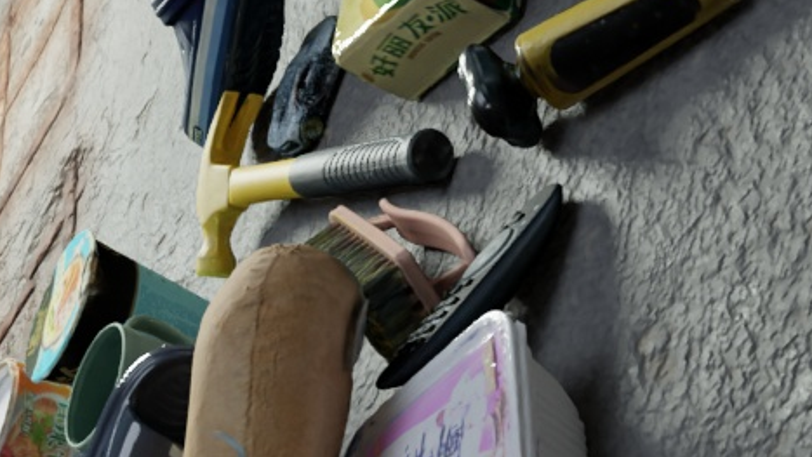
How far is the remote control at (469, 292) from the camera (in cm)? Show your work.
Edges: (564, 197), (381, 390)
Real size across the line of sight ≈ 12.9 cm
Size in the image = √((564 - 381)² + (390 - 197)²) = 266 px
Focal length ≈ 1600 px
Depth = focal length · real size / size in the image = 1600 · 12.9 / 266 = 77.6 cm
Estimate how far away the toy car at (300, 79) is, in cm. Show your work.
Edges: (329, 16), (285, 158)
Real size across the line of sight ≈ 10.4 cm
Size in the image = √((329 - 285)² + (158 - 16)²) = 149 px
Depth = focal length · real size / size in the image = 1600 · 10.4 / 149 = 111.7 cm
